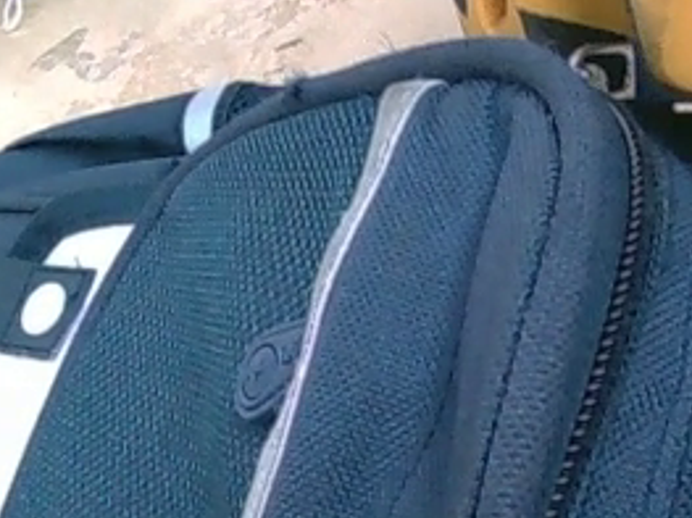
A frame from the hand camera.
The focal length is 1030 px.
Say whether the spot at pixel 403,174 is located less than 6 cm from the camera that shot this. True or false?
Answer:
false
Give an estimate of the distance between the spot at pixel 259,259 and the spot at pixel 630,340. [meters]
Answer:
0.064
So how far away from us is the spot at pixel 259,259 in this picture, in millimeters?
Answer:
153
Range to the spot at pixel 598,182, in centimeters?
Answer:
10.7
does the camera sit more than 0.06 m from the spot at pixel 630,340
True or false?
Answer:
true
